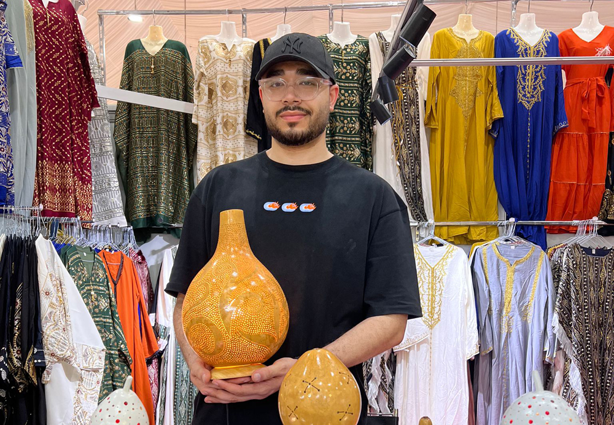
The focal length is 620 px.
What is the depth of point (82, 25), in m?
3.514
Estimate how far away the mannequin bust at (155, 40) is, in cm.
361.3
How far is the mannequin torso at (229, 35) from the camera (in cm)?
353.7
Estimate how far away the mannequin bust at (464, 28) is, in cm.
352.0
